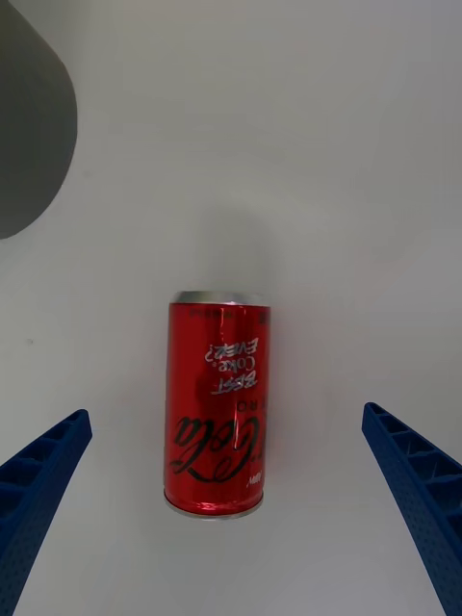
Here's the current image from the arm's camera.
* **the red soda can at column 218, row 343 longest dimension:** 0.10 meters
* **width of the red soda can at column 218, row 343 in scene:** 0.05 meters
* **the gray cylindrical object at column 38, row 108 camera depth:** 0.23 meters
